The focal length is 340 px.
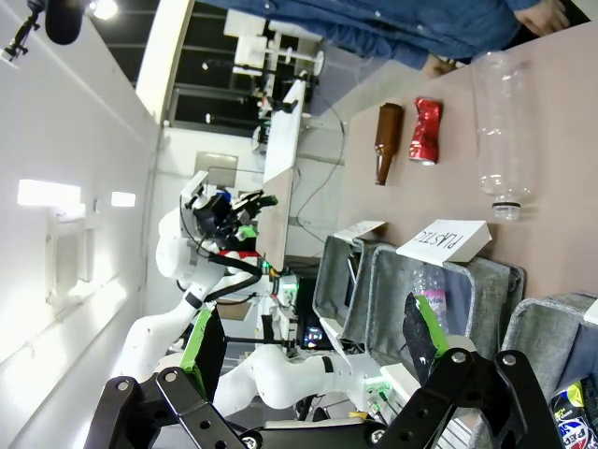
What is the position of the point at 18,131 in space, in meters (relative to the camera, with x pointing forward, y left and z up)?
(1.538, 1.764, 0.619)

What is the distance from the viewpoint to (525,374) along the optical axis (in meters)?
0.09

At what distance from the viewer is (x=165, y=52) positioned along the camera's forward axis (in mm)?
5078

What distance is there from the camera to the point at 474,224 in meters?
0.45

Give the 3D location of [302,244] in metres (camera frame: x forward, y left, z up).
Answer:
(3.057, -0.026, -0.129)

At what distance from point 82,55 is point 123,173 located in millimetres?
2022

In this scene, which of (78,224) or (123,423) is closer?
(123,423)

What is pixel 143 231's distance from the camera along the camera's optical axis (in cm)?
535.7

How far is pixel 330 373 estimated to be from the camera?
91.6 cm

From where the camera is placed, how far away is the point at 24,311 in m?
1.76

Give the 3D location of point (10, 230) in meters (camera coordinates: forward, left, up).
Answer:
(1.596, 1.830, -0.002)

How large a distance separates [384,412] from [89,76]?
323.2 cm

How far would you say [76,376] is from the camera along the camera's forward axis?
2.60 m

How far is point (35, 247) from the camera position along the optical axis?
1929 millimetres

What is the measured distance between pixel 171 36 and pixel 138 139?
2.25m

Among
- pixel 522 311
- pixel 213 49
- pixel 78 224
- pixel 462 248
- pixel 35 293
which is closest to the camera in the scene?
pixel 522 311

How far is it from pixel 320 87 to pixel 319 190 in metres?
2.28

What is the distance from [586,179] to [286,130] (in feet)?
6.29

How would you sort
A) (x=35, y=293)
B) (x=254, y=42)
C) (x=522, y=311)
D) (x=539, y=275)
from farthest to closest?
1. (x=254, y=42)
2. (x=35, y=293)
3. (x=539, y=275)
4. (x=522, y=311)

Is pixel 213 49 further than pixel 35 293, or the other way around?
pixel 213 49

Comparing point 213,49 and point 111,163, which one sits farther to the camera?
point 213,49

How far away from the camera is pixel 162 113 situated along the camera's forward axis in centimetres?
526.1

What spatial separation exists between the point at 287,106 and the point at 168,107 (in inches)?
177.72
